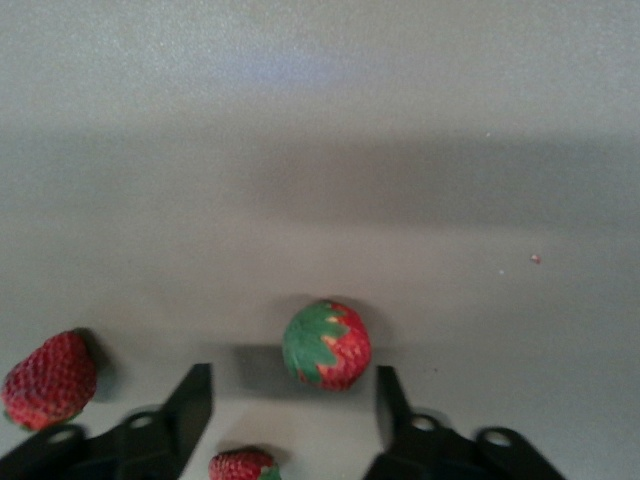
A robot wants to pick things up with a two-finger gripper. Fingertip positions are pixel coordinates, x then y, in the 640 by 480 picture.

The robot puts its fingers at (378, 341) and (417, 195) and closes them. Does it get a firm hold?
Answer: No

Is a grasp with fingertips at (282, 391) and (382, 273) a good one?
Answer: Yes

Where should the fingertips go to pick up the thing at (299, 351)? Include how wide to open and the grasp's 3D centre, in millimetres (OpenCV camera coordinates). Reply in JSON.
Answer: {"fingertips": [[259, 325], [399, 346]], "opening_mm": 56, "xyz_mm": [2, 38, 154]}

